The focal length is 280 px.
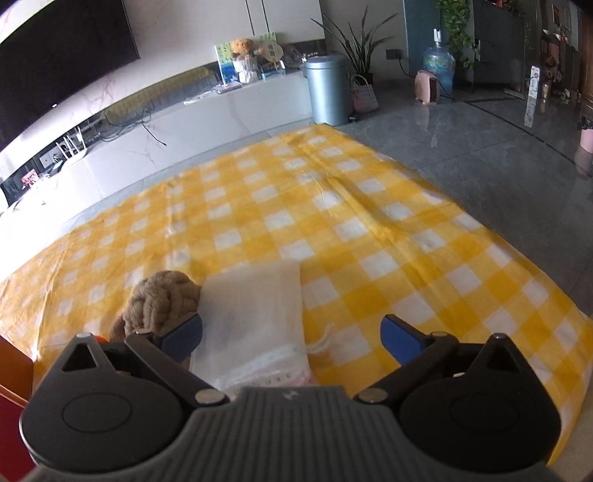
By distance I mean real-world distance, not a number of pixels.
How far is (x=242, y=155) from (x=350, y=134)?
1079 mm

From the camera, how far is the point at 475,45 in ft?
4.746

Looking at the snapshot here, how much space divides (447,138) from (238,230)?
136.2cm

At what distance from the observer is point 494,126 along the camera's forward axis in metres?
1.285

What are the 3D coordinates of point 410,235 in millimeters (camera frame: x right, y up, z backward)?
(116, 14, -258)

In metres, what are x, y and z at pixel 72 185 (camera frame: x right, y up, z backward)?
(-1.299, 0.381, -1.225)

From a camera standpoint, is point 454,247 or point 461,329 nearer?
point 461,329

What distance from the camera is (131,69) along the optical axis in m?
1.172

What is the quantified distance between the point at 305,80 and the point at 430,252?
61.37 inches

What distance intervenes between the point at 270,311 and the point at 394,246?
14.3cm

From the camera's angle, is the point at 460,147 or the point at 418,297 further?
the point at 460,147

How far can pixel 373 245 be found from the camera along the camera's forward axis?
259 mm

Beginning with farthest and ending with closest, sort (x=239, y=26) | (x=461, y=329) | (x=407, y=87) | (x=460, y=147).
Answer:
1. (x=407, y=87)
2. (x=239, y=26)
3. (x=460, y=147)
4. (x=461, y=329)

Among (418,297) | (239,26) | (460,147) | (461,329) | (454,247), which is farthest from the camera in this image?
(239,26)

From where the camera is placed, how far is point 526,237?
2.299 feet

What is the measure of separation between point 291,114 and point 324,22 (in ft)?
2.464

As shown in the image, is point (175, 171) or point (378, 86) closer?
point (175, 171)

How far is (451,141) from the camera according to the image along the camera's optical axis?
118.1 cm

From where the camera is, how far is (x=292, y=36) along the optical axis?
1400 millimetres

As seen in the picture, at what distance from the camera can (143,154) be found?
1.334m

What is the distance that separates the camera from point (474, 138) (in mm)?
1191

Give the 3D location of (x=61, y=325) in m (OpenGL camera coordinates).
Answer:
(-0.289, -0.095, -0.248)

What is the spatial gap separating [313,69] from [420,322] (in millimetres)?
1451
